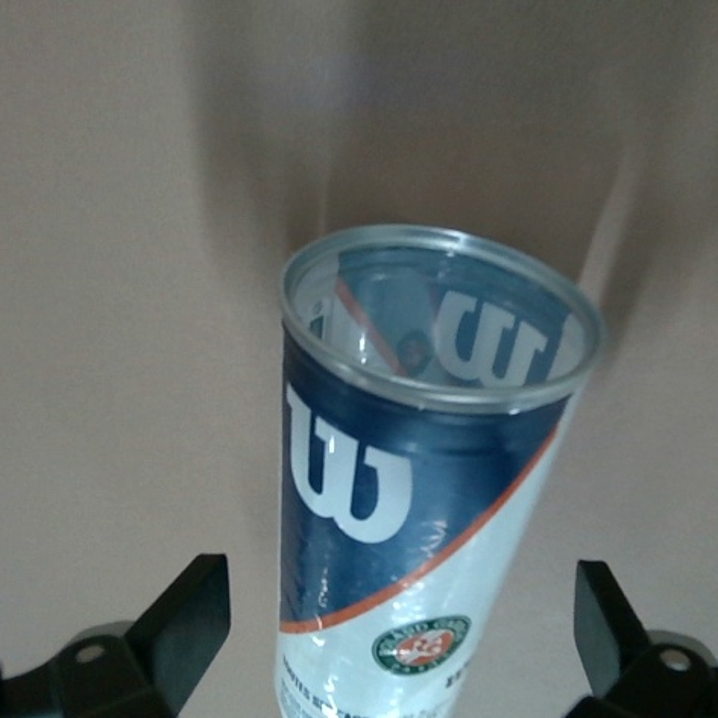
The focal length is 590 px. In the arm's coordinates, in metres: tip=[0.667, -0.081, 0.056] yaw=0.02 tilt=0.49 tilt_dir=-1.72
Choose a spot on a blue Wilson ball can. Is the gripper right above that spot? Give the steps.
Blue Wilson ball can: pixel (440, 349)
Where the gripper would land: (403, 593)
Error right in the image ≈ 0.008 m
Error up in the image ≈ 0.051 m
Image right, in the arm's axes = (cos(yaw), sin(yaw)) = (cos(0.02), sin(0.02)) = (1.000, 0.020)
Image up, in the arm's axes = (-sin(yaw), cos(yaw)) = (-0.020, 1.000)
Move = error right * image right + error up * image up = 0.008 * (1.000, 0.020) + 0.051 * (-0.020, 1.000) = (0.007, 0.051) m
New position = tip + move = (0.667, -0.081) + (0.007, 0.051) = (0.674, -0.030) m
Length of the move = sqrt(0.007^2 + 0.051^2) = 0.051 m
Lined up (within 0.02 m)? 0.051 >= 0.02, so no
